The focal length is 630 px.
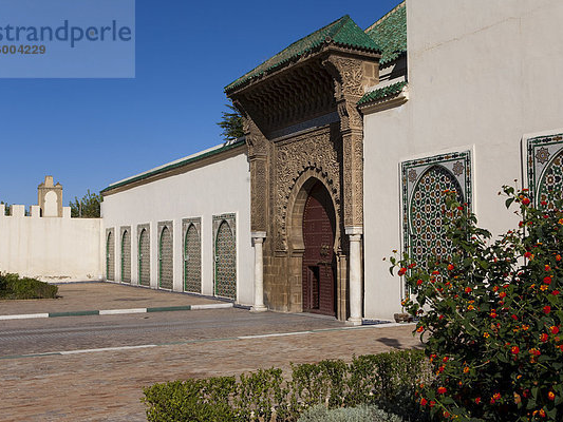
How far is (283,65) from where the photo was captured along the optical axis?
12837 mm

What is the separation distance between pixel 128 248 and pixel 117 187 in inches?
119

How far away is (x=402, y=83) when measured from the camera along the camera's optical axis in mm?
10552

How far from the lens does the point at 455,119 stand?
962 cm

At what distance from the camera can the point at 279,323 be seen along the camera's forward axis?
1194 centimetres

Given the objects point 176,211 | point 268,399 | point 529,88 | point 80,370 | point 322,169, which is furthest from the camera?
point 176,211

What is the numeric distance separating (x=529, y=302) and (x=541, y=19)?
6.49m

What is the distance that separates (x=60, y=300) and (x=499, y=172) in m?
14.0

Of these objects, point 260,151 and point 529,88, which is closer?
point 529,88

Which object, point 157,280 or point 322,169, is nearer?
point 322,169

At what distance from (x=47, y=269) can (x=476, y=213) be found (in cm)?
2225

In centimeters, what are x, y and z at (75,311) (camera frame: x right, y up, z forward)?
(-476, -233, 1466)

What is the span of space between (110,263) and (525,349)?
25.8 m

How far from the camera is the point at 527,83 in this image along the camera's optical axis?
8590 mm

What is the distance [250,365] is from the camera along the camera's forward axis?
7136 mm

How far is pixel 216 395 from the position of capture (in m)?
4.30

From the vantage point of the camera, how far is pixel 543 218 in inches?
141

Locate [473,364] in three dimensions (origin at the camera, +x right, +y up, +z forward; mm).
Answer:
(1012, -809, 3305)

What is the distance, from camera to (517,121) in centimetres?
869

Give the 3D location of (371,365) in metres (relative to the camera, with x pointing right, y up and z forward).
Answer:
(0.72, -1.23, 5.02)

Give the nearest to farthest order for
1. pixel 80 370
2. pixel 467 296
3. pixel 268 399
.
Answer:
pixel 467 296 < pixel 268 399 < pixel 80 370

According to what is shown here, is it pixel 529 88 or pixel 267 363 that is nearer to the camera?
pixel 267 363

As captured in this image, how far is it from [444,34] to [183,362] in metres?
6.41
